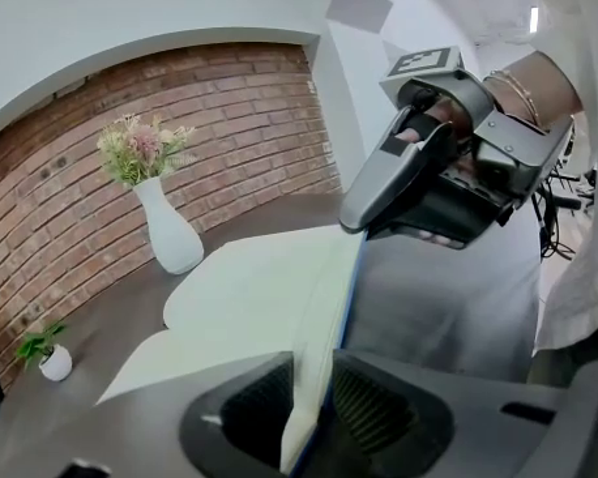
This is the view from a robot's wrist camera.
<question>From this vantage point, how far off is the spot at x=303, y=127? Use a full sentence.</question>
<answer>The spot at x=303, y=127 sits 85.0 centimetres from the camera.</answer>
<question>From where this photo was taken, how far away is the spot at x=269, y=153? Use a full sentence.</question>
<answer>The camera's distance to the spot at x=269, y=153 comes out to 78.6 centimetres.</answer>
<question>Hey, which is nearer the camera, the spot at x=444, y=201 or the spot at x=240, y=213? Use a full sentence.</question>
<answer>In the comparison between the spot at x=444, y=201 and the spot at x=240, y=213, the closer to the camera is the spot at x=444, y=201.</answer>
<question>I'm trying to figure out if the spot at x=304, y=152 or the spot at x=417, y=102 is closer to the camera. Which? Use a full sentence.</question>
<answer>From the camera's viewpoint, the closer of the spot at x=304, y=152 and the spot at x=417, y=102 is the spot at x=417, y=102.</answer>
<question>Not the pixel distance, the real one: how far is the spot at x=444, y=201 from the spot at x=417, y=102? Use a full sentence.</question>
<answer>From the spot at x=444, y=201 to the spot at x=417, y=102 it is 8.1 centimetres.</answer>
